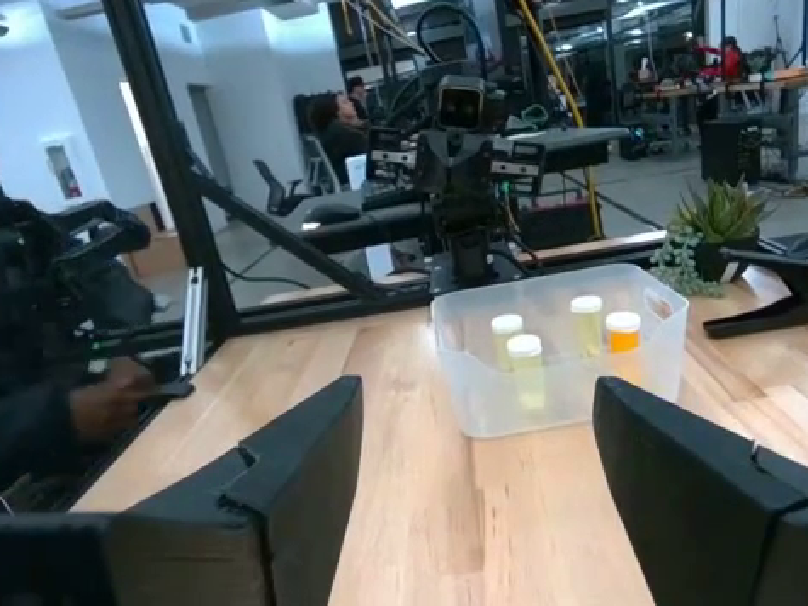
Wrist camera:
* **the round white cap at pixel (625, 322) left or right of hand:** right
* **the bottle at pixel (526, 344) z-depth:** 43.1 cm
* **the round white cap at pixel (625, 322) offset from the jaw tips along pointing direction:** 31.0 cm
* **L/R of the bottle at pixel (526, 344) w.r.t. gripper:** right
